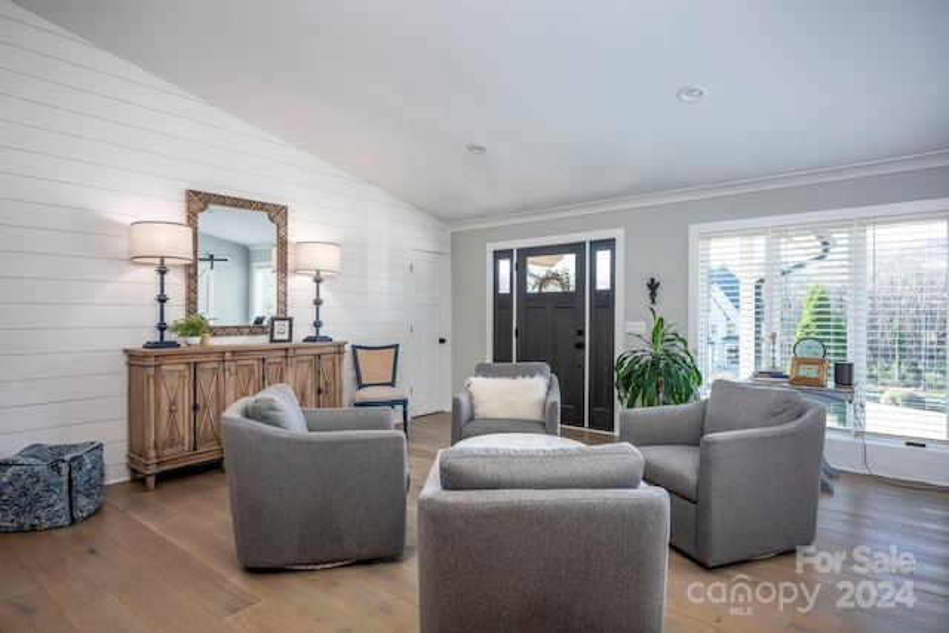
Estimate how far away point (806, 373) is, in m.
3.828
